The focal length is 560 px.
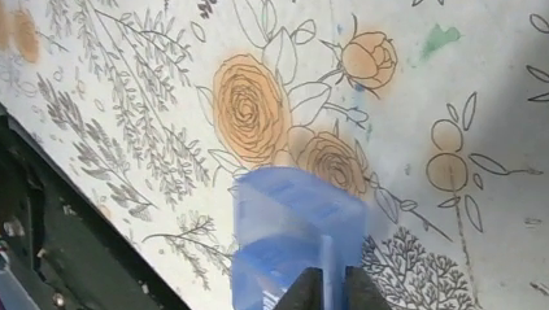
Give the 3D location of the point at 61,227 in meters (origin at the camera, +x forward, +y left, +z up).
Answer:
(0.352, 0.128, -0.045)

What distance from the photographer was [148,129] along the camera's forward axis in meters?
0.255

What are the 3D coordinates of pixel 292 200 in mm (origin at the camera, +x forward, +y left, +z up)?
(163, -6, -13)

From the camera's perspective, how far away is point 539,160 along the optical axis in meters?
0.131

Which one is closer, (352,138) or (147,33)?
(352,138)

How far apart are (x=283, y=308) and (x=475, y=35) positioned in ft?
0.264

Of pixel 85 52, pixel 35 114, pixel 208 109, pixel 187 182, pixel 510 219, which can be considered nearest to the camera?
pixel 510 219

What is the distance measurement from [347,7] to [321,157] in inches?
1.90

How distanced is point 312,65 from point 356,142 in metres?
0.028

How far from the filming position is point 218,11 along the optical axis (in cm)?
20.3

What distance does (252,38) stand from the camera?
0.194 meters

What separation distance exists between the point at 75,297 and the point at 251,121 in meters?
0.218

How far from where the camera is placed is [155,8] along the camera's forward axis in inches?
9.04

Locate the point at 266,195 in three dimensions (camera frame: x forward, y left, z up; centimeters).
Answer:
(16.6, 0.2, -1.2)

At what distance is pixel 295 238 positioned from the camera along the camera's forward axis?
6.32 inches

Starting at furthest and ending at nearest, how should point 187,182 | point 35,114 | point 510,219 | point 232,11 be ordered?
1. point 35,114
2. point 187,182
3. point 232,11
4. point 510,219

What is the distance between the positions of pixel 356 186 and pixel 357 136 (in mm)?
16

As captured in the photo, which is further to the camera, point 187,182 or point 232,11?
point 187,182

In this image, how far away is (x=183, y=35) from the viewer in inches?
8.69

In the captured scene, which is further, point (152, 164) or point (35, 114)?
point (35, 114)

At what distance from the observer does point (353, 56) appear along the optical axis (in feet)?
0.541

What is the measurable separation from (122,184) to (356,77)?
0.159 metres

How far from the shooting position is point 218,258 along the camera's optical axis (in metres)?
0.241
